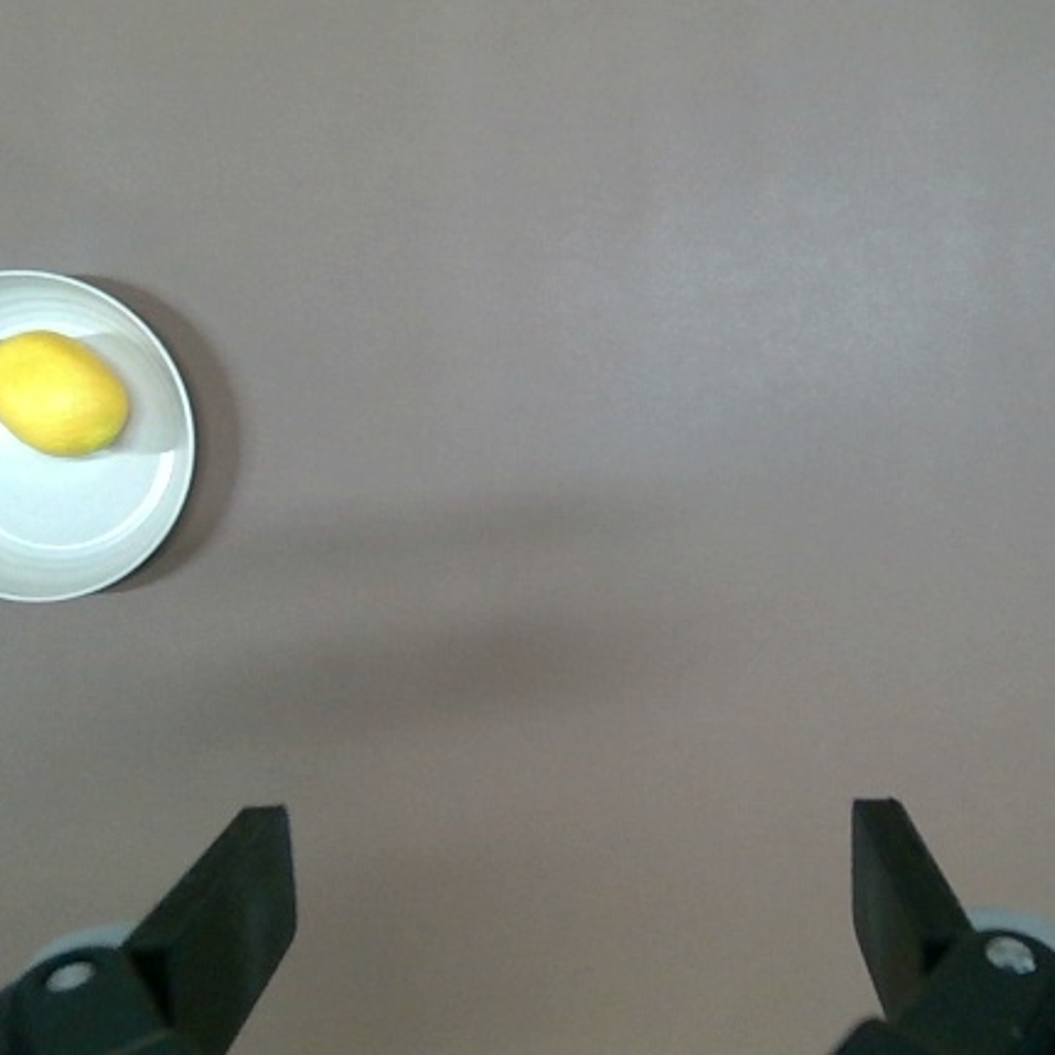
Q: Tell me the width of the lemon in the real world.
A: approx. 83 millimetres
Q: Depth of the lemon from the viewer?
A: approx. 527 millimetres
